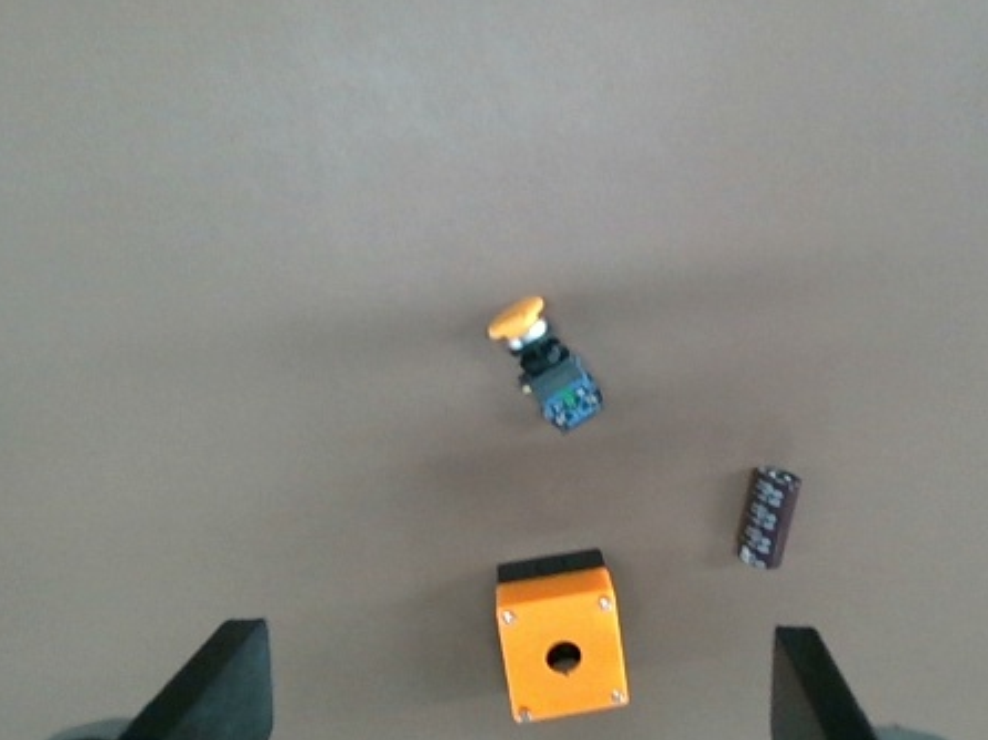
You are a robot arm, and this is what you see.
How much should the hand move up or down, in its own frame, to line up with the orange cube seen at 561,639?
down 0.165m
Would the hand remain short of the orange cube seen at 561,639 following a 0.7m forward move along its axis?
nope
